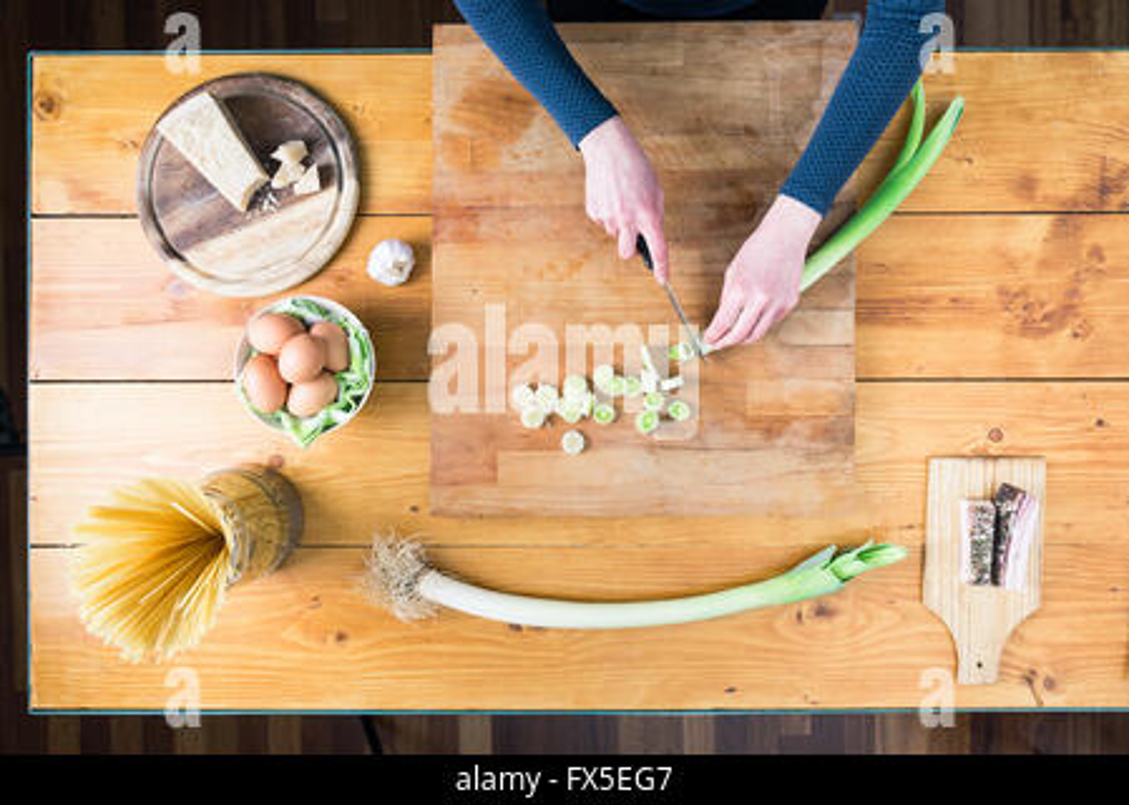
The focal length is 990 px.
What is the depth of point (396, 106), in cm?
109.4
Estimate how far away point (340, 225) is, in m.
1.072
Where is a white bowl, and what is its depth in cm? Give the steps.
Location: (247, 355)
Endpoints: (235, 368), (375, 350)
Span in pixels = √((375 − 235)² + (368 − 350)²) = 141 px
Real span ≈ 14.5 cm
Distance = focal length × real span / span in pixels = 990 × 14.5 / 141 = 101.8 cm
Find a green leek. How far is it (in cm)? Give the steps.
Location: (441, 589)
Endpoints: (370, 594), (903, 554)
Span in pixels = √((903 − 370)² + (594 − 554)²) = 534 px
Real span ≈ 58.2 cm
Distance = focal length × real span / span in pixels = 990 × 58.2 / 534 = 107.9 cm
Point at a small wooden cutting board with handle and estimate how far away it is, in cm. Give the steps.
Location: (944, 559)
Endpoints: (976, 682), (979, 459)
Span in pixels = √((979 − 976)² + (682 − 459)²) = 223 px
Real span ≈ 24.9 cm
Distance = focal length × real span / span in pixels = 990 × 24.9 / 223 = 110.5 cm
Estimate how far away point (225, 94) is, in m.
1.079
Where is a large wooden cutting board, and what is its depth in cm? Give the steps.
Location: (582, 280)
Endpoints: (632, 28), (632, 511)
Span in pixels = 511 − 28 = 483 px
Real span ≈ 51.1 cm
Distance = focal length × real span / span in pixels = 990 × 51.1 / 483 = 104.7 cm
